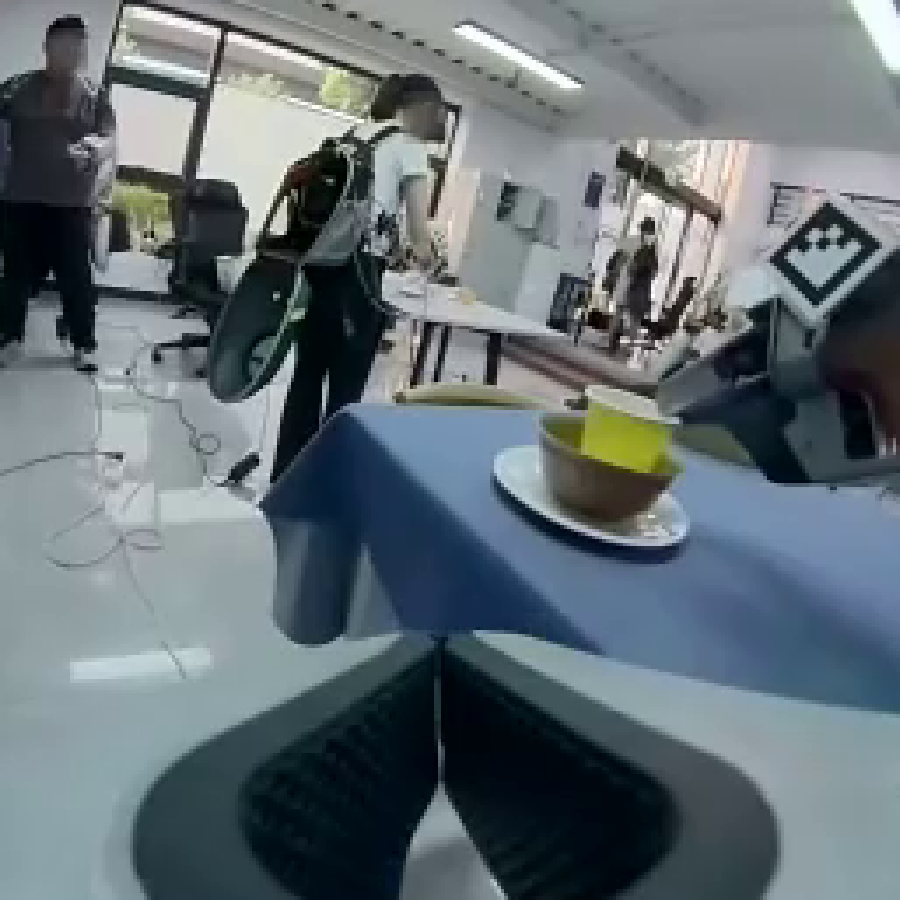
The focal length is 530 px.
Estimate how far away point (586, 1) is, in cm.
318.9
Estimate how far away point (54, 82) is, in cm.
192.0
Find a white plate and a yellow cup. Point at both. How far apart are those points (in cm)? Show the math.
White plate: at (516, 474), depth ~ 39.8 cm
Yellow cup: at (625, 428), depth ~ 36.3 cm
Offset across the image ~ 8.2 cm
Depth offset = 39.8 - 36.3 = 3.5 cm
Straight-line distance = sqrt(offset across the image**2 + depth offset**2) = sqrt(8.2**2 + 3.5**2) = 8.9 cm
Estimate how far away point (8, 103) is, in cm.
189.5
